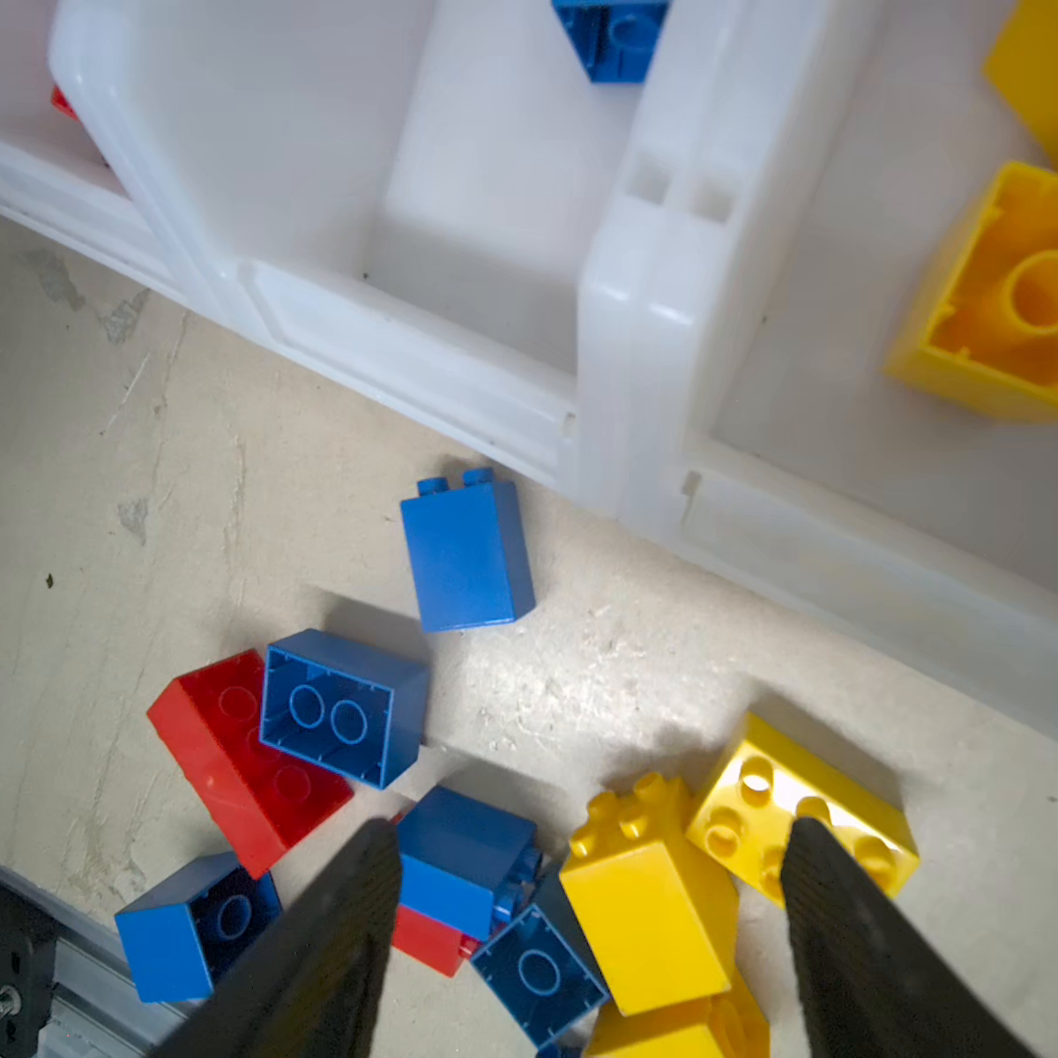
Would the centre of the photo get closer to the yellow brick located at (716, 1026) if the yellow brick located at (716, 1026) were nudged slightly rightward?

no

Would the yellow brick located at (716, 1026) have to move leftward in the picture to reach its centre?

yes

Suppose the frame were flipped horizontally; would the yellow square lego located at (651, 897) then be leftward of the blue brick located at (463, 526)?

yes

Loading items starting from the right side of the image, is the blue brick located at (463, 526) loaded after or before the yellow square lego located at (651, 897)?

after

